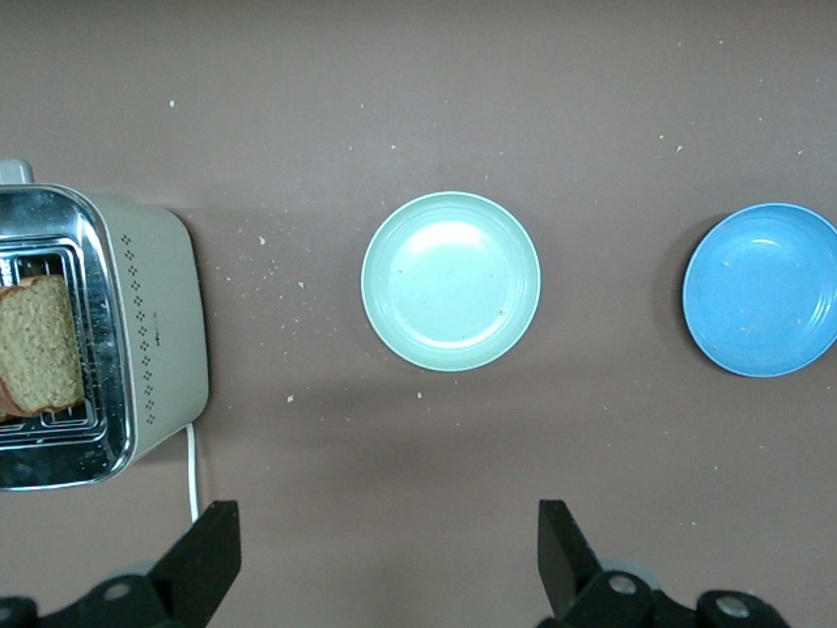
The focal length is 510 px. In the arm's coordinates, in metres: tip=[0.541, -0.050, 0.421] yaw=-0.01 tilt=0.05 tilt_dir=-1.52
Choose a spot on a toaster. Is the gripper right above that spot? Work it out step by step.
Toaster: pixel (123, 254)
Spot straight below the gripper: (413, 322)
Gap right in the picture ≈ -0.240 m
Gap up in the picture ≈ 0.085 m
Picture right, in the arm's axes = (cos(yaw), sin(yaw)) = (cos(-0.01), sin(-0.01)) = (1.000, -0.010)
Picture up, in the arm's axes = (-sin(yaw), cos(yaw)) = (0.010, 1.000)
Move = gap right × picture right + gap up × picture up = -0.240 × (1.000, -0.010) + 0.085 × (0.010, 1.000) = (-0.239, 0.087) m
Target = tip + move = (0.541, -0.050) + (-0.239, 0.087) = (0.302, 0.037) m
Length of the move = √((-0.239)² + 0.087²) = 0.254 m
Lined up (within 0.02 m)? 0.254 ≥ 0.02, so no
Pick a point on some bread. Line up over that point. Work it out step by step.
Bread: pixel (39, 349)
Spot straight below the gripper: (413, 322)
Gap right in the picture ≈ -0.288 m
Gap up in the picture ≈ 0.012 m, ignoring height (the point only appears below the landing spot because of the viewpoint)
Picture right, in the arm's axes = (cos(yaw), sin(yaw)) = (cos(-0.01), sin(-0.01)) = (1.000, -0.010)
Picture up, in the arm's axes = (-sin(yaw), cos(yaw)) = (0.010, 1.000)
Move = gap right × picture right + gap up × picture up = -0.288 × (1.000, -0.010) + 0.012 × (0.010, 1.000) = (-0.288, 0.015) m
Target = tip + move = (0.541, -0.050) + (-0.288, 0.015) = (0.253, -0.035) m
Length of the move = √((-0.288)² + 0.015²) = 0.288 m
Lined up before the move (within 0.02 m)? 0.288 ≥ 0.02, so no
